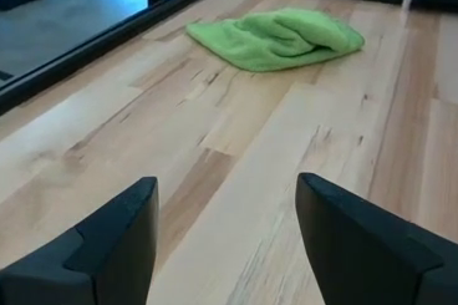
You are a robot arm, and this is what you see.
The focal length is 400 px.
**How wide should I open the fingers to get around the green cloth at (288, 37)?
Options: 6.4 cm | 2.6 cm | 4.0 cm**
6.4 cm

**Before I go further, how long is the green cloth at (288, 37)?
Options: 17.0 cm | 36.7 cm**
17.0 cm

